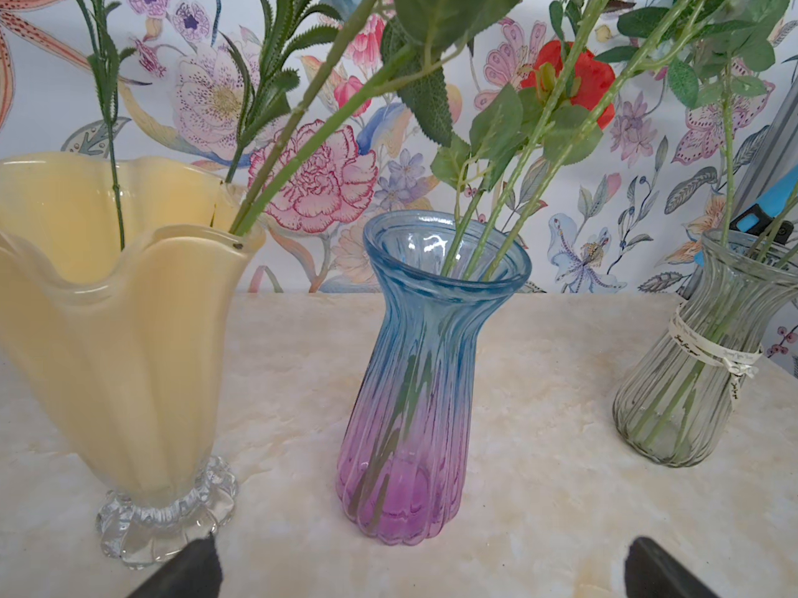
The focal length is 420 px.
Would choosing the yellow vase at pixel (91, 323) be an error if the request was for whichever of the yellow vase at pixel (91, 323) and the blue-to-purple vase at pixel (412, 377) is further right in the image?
yes
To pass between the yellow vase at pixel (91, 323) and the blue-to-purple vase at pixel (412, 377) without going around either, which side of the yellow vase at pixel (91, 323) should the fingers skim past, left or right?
right
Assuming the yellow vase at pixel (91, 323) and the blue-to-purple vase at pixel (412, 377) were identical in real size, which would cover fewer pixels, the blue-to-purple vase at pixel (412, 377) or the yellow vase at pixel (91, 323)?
the blue-to-purple vase
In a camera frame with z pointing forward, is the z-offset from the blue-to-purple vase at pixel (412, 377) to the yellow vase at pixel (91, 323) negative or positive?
negative
